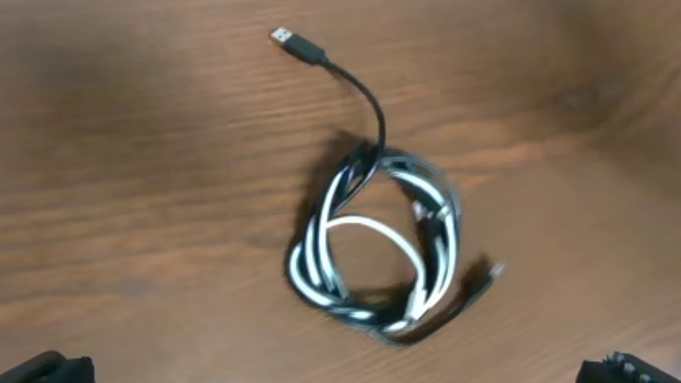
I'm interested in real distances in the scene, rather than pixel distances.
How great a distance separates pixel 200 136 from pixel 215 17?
0.093 metres

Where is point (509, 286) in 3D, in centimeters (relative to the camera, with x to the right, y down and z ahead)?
(12.4, 7.0, 39.5)

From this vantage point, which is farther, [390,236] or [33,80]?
[390,236]

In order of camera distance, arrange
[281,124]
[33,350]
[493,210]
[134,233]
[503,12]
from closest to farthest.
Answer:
[33,350] < [134,233] < [281,124] < [493,210] < [503,12]

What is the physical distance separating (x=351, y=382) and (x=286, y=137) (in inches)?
6.48

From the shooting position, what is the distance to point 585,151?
0.468m

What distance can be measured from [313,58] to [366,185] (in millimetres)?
99

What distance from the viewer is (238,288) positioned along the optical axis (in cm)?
32.4

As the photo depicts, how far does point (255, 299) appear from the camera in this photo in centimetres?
32.5

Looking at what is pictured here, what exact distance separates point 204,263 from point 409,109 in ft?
0.636

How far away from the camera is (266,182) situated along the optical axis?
1.156ft

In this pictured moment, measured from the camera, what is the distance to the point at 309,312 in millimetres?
335

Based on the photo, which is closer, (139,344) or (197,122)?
(139,344)

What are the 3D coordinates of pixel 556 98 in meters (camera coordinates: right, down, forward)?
(0.191, -0.083, 0.476)

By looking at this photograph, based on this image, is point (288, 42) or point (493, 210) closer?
point (288, 42)

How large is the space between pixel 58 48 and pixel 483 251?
1.039ft

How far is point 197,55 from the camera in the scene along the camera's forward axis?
363mm

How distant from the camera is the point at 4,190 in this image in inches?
11.58

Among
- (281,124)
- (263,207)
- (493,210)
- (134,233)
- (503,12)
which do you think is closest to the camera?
(134,233)

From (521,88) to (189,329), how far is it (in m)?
0.335

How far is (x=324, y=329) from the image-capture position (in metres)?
0.335

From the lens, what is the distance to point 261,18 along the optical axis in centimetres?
39.1

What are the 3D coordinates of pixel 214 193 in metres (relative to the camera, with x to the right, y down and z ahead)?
(-0.079, 0.002, 0.337)
